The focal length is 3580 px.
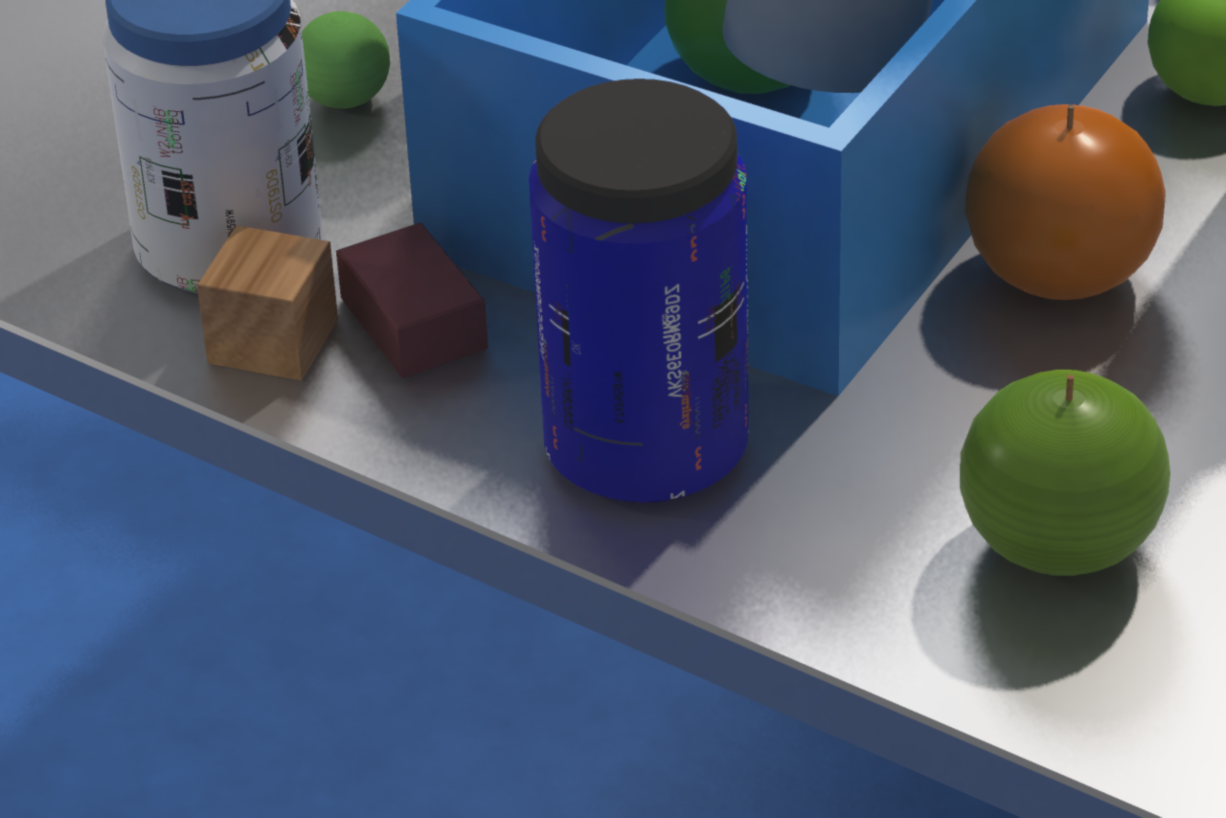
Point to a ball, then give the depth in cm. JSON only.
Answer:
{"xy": [344, 59], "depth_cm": 155.7}

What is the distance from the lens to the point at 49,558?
2.576m

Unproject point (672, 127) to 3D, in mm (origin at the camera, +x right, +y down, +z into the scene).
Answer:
(22, -103, 1310)

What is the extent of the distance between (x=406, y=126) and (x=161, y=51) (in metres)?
0.112

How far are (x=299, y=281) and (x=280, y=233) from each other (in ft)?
0.110

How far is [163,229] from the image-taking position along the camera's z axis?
1.464 metres

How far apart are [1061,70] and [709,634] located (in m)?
0.348

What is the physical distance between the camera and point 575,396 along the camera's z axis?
1348 mm

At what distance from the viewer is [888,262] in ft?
4.679

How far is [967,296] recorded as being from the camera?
147.0 centimetres

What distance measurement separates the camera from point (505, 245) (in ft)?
4.835

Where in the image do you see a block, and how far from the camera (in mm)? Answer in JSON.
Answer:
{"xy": [412, 300], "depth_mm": 1436}

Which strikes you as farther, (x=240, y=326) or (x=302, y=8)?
(x=302, y=8)

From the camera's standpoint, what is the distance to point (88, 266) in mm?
1504

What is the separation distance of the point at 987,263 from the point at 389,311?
24.3 cm

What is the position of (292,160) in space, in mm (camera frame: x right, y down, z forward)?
(-130, -101, 1457)

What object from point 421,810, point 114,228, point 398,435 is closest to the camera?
point 398,435

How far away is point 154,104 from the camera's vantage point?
142.2 centimetres
